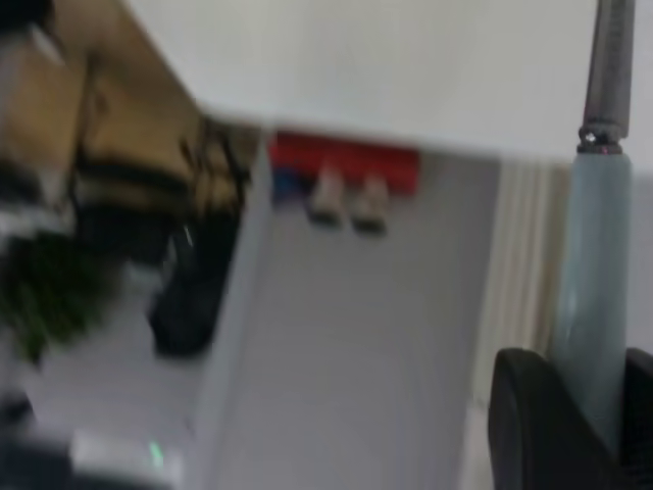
Q: depth of the point at x=236, y=287
Use a full sentence.
A: The camera sees the point at x=236, y=287 at a depth of 5.5 ft.
Q: Distance from the point at x=504, y=90 to the point at x=317, y=272? Use a full sentence.
A: In the real scene, the point at x=317, y=272 and the point at x=504, y=90 are separated by 3.8 ft, point to point.
Q: Next, the distance between the point at x=85, y=430 and the point at x=489, y=219. Use a full sentence.
A: A string stretched from the point at x=85, y=430 to the point at x=489, y=219 would measure 12.6 ft.
Q: Between the point at x=163, y=396 and the point at x=489, y=219, which is nearer the lens? Use a full sentence.
A: For the point at x=489, y=219 versus the point at x=163, y=396, closer to the camera is the point at x=489, y=219.
Q: Find the distance between the point at x=504, y=90 and the camera. Use a full sentence.
A: The distance from the camera to the point at x=504, y=90 is 1.8 ft.
